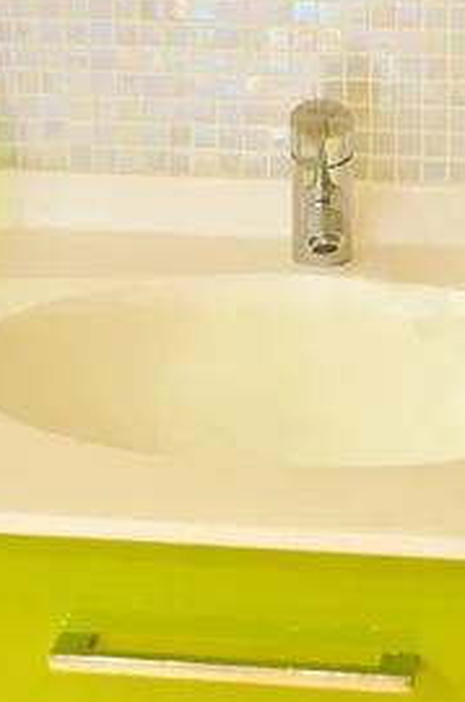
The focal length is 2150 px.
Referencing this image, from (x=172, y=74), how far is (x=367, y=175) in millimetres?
208

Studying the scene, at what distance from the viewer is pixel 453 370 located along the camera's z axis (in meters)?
1.83

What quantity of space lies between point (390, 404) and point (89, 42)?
1.54ft

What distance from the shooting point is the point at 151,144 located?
2049 mm

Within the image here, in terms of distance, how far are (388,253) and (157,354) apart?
244mm

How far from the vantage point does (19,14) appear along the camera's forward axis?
2.04 m

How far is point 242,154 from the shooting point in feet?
6.68

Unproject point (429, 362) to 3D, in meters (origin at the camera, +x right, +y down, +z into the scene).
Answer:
(0.17, 0.01, 1.85)

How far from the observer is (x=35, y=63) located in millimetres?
2046

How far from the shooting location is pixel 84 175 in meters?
2.06

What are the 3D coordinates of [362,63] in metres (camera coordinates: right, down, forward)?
(0.12, -0.27, 1.99)

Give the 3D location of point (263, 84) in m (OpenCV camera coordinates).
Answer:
(0.03, -0.25, 2.01)

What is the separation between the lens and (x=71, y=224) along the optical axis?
207 centimetres

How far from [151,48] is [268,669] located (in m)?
0.78

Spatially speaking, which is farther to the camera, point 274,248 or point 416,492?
point 274,248

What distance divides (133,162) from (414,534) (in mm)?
770

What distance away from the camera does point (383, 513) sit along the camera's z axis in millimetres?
1410

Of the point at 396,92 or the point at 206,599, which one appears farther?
the point at 396,92

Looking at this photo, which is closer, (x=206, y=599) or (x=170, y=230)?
(x=206, y=599)

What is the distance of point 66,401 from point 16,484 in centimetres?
34

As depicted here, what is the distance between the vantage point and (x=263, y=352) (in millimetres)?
1907
